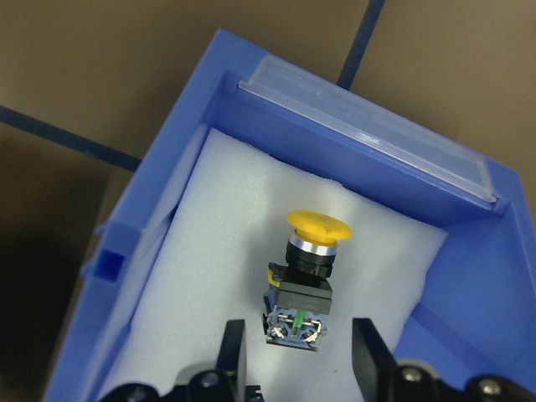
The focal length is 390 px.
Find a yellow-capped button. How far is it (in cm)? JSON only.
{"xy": [316, 228], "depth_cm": 21.5}
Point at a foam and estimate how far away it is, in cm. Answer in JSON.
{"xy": [229, 228], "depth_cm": 24.5}
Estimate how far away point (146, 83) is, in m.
0.253
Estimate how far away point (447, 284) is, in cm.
24.5
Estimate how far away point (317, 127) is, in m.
0.204
